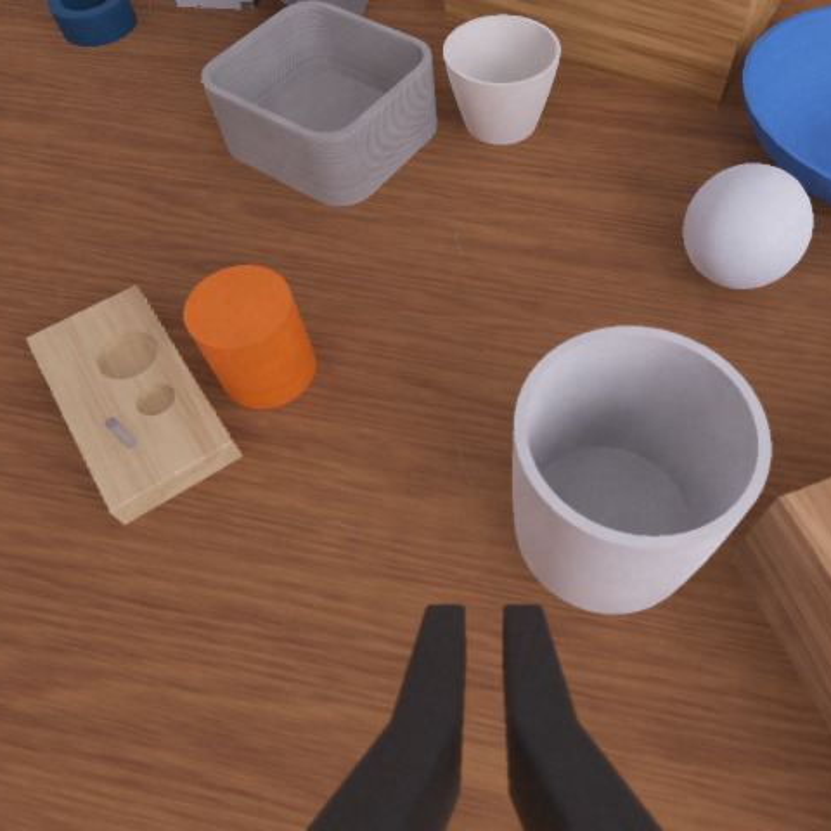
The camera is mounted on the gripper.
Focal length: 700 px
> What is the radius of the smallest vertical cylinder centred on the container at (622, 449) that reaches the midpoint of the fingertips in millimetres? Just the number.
94
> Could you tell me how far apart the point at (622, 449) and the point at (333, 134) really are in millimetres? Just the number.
208
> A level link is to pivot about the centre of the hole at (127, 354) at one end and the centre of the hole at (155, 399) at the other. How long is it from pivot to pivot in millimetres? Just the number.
30
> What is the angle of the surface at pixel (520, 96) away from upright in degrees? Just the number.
10
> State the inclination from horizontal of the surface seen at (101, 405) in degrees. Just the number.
0
